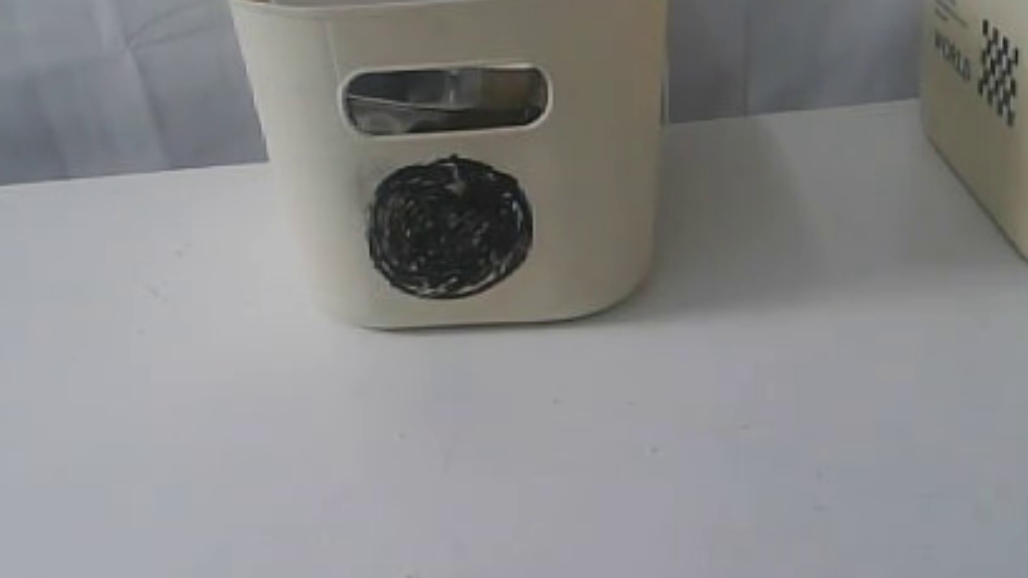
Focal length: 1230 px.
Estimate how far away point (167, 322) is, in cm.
56.3
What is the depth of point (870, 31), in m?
0.751
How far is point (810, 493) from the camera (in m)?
0.414
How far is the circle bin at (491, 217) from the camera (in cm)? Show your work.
Actual span ≈ 15.6 cm
Edge pixels: (257, 108), (661, 82)
Span in the image = √((661 - 257)² + (108 - 82)²) = 405 px
Distance from the camera = focal length · actual span / span in the image = 1230 · 15.6 / 405 = 47.4 cm
